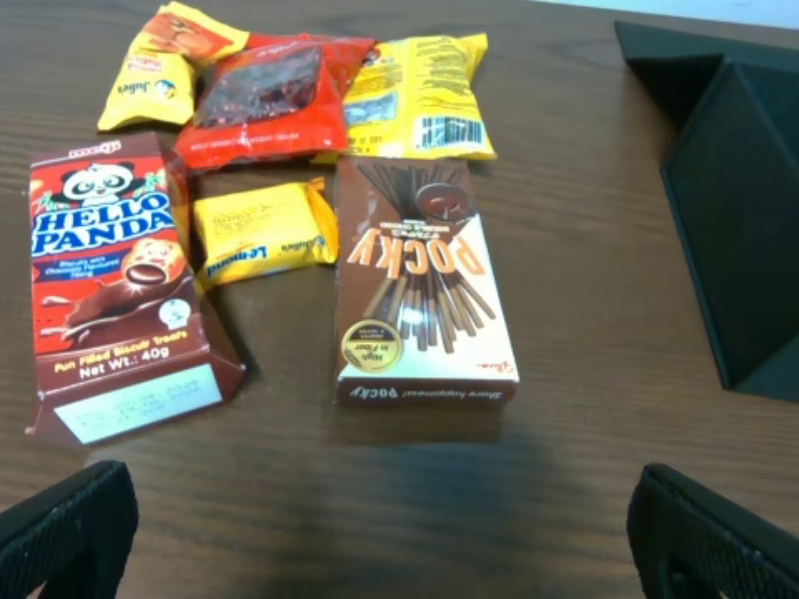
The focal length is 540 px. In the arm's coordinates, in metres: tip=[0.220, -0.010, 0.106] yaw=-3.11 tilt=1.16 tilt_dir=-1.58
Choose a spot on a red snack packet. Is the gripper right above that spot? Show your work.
Red snack packet: at (268, 117)
Where the gripper would land: below the image
Offset right in the image ~ -0.055 m
Offset up in the image ~ 0.243 m
Image right, in the arm's axes = (cos(yaw), sin(yaw)) = (cos(-3.11), sin(-3.11)) = (-1.000, -0.032)
Image up, in the arm's axes = (-sin(yaw), cos(yaw)) = (0.032, -1.000)
Move = offset right * image right + offset up * image up = -0.055 * (-1.000, -0.032) + 0.243 * (0.032, -1.000) = (0.063, -0.241) m
Target = tip + move = (0.220, -0.010) + (0.063, -0.241) = (0.283, -0.251) m
Distance to move = sqrt(0.063**2 + (-0.241)**2) = 0.249 m
Lined up (within 0.02 m)? 0.249 >= 0.02, so no
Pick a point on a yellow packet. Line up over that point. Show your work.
Yellow packet: at (183, 40)
Where the gripper would land: below the image
Offset right in the image ~ -0.125 m
Offset up in the image ~ 0.334 m
Image right, in the arm's axes = (cos(yaw), sin(yaw)) = (cos(-3.11), sin(-3.11)) = (-1.000, -0.032)
Image up, in the arm's axes = (-sin(yaw), cos(yaw)) = (0.032, -1.000)
Move = offset right * image right + offset up * image up = -0.125 * (-1.000, -0.032) + 0.334 * (0.032, -1.000) = (0.136, -0.330) m
Target = tip + move = (0.220, -0.010) + (0.136, -0.330) = (0.356, -0.340) m
Distance to move = sqrt(0.136**2 + (-0.330)**2) = 0.357 m
Already lined up (within 0.02 m)? 0.357 >= 0.02, so no
